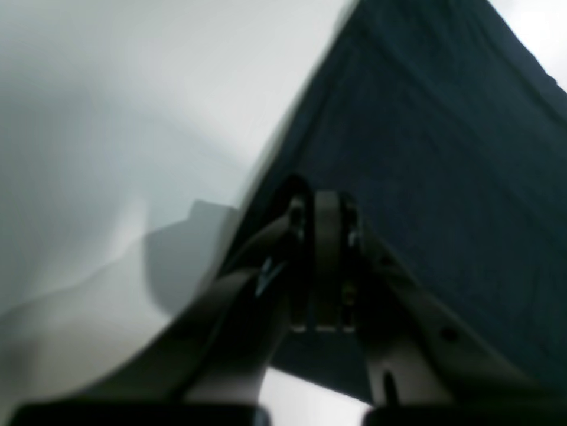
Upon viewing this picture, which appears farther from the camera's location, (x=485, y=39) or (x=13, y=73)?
(x=485, y=39)

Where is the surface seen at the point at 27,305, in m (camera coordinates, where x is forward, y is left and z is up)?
(0.140, 0.103, -0.037)

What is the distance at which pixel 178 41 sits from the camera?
184 millimetres

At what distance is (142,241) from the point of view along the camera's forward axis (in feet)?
0.519

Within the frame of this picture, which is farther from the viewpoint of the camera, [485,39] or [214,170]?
[485,39]

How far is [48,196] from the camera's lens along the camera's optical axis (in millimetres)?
151

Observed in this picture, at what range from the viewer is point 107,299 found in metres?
0.149

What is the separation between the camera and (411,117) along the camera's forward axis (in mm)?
226

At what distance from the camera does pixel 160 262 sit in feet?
0.519

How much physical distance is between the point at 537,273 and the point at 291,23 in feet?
0.880

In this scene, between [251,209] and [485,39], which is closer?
[251,209]

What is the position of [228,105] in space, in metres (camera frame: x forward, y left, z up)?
(0.185, 0.030, 0.060)

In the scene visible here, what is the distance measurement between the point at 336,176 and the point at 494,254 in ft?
0.469

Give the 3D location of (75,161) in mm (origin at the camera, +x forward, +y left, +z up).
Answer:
(157, 94, 23)

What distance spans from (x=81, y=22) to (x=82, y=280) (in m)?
0.127

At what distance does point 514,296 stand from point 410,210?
0.114 meters

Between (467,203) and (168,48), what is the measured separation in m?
0.221

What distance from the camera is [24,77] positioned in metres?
0.159

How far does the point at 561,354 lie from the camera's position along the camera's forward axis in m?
0.237

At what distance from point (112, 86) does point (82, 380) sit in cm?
13.4

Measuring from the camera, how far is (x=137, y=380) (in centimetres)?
5.4
